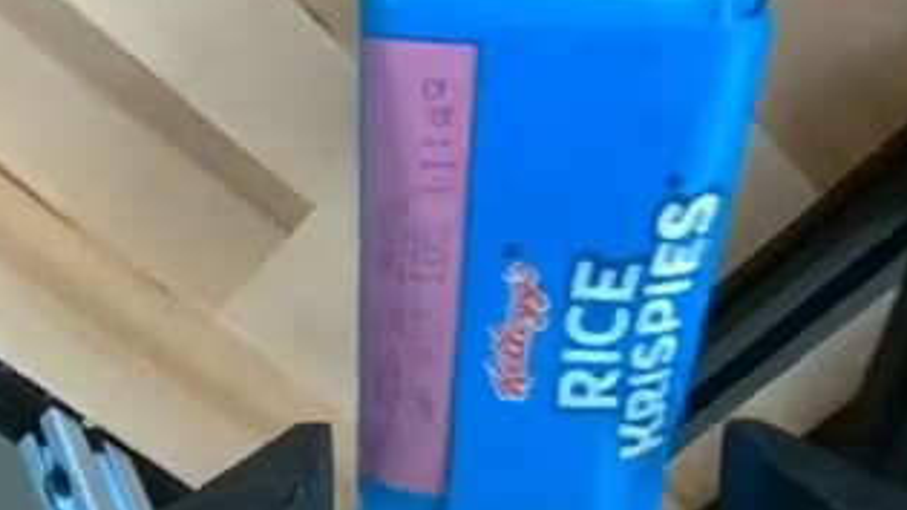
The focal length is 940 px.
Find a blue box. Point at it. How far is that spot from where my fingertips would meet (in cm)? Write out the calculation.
Where the fingertips would meet: at (542, 457), depth ≈ 10.9 cm
Blue box: at (562, 10), depth ≈ 9.0 cm
Ahead = object depth − fingertip depth = 9.0 − 10.9 = -1.9 cm
Right of the fingertips ≈ 0.0 cm
Down from the fingertips ≈ -4.6 cm
Distance = √(ahead² + right² + down²) = √((-1.9)² + 0.0² + (-4.6)²) = 5.0 cm
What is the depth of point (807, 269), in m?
0.223
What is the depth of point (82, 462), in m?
0.260
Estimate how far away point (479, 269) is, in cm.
10.1
